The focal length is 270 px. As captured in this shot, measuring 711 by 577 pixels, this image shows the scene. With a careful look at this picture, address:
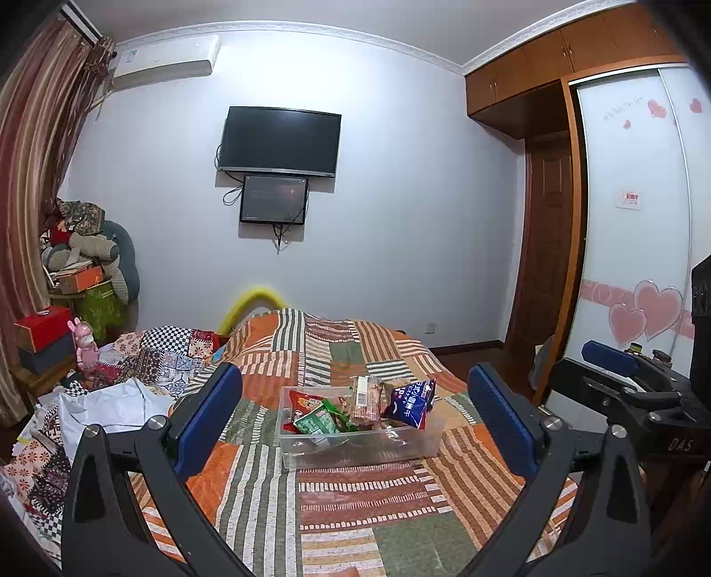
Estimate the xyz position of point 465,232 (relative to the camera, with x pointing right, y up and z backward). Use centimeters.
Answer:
(86.1, 43.4, -202.6)

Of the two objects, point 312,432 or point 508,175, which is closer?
point 312,432

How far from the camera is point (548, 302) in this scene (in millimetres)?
1829

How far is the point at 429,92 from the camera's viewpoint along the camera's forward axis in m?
1.696

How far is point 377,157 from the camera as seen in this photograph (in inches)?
67.14

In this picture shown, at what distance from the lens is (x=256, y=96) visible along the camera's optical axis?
54.37 inches

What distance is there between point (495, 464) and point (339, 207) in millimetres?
1628

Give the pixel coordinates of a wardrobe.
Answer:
(635,221)

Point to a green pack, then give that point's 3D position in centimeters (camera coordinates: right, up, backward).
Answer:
[318,421], at (-5.8, -20.3, -37.5)

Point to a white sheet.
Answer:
(106, 404)

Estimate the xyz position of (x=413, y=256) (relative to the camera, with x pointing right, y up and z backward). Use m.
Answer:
(0.414, 0.218, -1.940)

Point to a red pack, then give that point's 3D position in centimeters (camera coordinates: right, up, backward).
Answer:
(305,401), at (-9.1, -20.4, -44.8)

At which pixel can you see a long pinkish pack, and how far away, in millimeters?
(366,399), 397 millimeters

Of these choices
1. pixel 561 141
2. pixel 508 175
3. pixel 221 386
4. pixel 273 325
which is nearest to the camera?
pixel 221 386

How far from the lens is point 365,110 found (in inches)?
63.19

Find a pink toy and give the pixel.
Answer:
[84,344]

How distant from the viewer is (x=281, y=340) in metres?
0.812

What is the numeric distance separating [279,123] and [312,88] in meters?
0.387

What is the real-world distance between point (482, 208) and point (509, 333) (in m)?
1.168

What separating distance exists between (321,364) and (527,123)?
2.333m

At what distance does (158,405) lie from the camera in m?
0.577

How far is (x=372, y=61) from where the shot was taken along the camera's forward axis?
1522mm

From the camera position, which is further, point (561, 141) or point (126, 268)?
point (561, 141)
